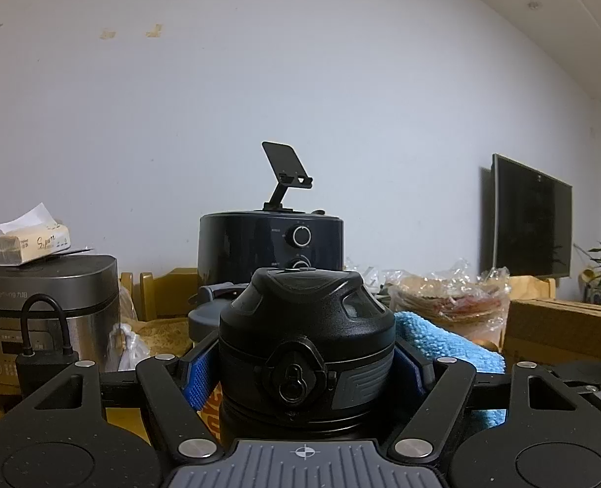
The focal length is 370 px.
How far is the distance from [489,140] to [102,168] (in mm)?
1582

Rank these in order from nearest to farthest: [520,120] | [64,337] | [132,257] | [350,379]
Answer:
[350,379] < [64,337] < [132,257] < [520,120]

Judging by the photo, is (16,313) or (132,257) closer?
(16,313)

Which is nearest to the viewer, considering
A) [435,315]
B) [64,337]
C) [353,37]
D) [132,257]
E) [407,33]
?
[64,337]

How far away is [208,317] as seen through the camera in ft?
1.075

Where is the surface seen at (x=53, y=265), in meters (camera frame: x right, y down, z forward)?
(-0.350, 0.027, 0.434)

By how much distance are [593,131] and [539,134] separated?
1.254 m

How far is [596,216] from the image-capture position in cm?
228.1

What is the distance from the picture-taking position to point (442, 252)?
1391mm

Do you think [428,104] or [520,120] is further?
[520,120]

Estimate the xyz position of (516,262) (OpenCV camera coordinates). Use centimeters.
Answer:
(100.2, 8.1, 149.4)

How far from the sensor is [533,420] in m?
0.059

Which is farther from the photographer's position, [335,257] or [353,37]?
[353,37]

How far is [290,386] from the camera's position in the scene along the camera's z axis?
0.098m

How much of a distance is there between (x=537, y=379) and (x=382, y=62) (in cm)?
136.9

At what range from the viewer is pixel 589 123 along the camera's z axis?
2.228 m

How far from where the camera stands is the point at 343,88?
1.154 metres

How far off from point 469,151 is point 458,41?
1.813 ft

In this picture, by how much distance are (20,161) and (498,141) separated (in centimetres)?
190.1

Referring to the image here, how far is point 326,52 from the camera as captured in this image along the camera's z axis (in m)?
1.120

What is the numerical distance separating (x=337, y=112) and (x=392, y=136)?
23.9 centimetres

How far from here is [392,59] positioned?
124.4 cm

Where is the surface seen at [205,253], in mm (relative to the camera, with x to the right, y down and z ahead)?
(-168, 16, 637)
